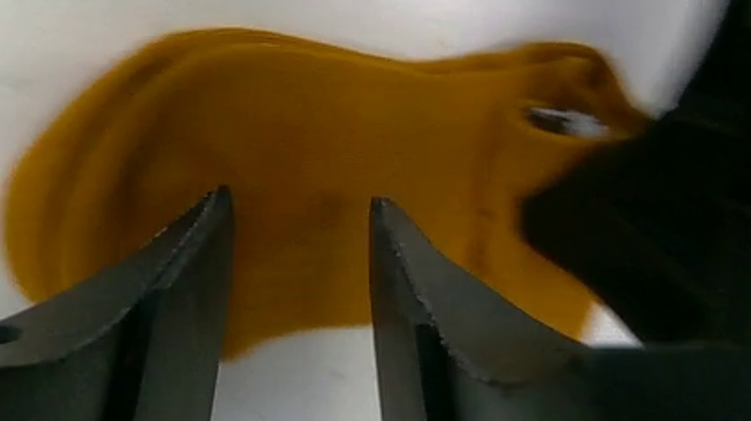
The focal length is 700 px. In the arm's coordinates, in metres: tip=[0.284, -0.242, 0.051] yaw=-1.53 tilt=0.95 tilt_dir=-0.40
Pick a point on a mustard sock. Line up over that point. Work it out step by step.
Mustard sock: pixel (312, 129)
Where the gripper would land: (234, 187)
Gap right in the image: about 0.022 m
Gap up in the image: about 0.014 m
Image right, in the arm's axes = (cos(yaw), sin(yaw)) = (cos(-1.53), sin(-1.53)) = (0.041, -0.999)
Image up, in the arm's axes = (-sin(yaw), cos(yaw)) = (0.999, 0.041)
Move = gap right * image right + gap up * image up = 0.022 * (0.041, -0.999) + 0.014 * (0.999, 0.041) = (0.015, -0.021) m
Target = tip + move = (0.284, -0.242) + (0.015, -0.021) = (0.299, -0.263) m
Length of the move = sqrt(0.015^2 + (-0.021)^2) = 0.026 m
Lined up already (within 0.02 m)? 0.026 >= 0.02, so no
